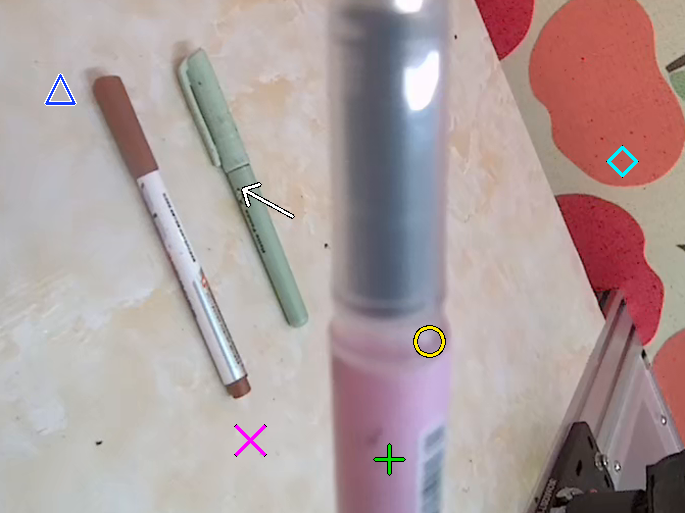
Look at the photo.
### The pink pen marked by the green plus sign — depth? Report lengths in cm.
around 6.8 cm

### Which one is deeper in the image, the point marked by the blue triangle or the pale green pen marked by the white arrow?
the pale green pen marked by the white arrow

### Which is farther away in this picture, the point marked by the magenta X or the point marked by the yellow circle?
the point marked by the magenta X

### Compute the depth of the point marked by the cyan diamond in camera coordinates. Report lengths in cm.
around 68.1 cm

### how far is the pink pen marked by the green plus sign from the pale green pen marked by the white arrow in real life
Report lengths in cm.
around 28.4 cm

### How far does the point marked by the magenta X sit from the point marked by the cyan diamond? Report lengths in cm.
around 51.7 cm

